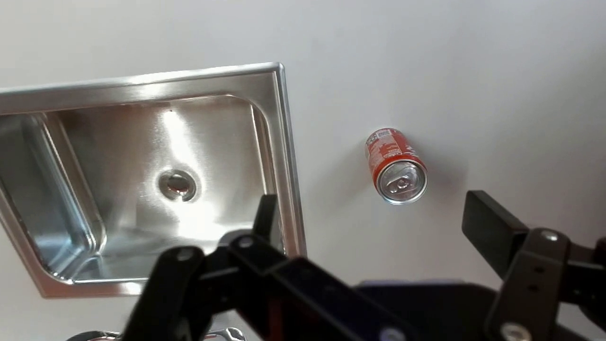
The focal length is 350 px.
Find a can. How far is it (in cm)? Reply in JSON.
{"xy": [398, 171], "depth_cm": 36.6}
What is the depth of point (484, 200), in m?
0.145
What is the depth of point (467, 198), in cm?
15.6
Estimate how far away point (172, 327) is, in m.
0.081
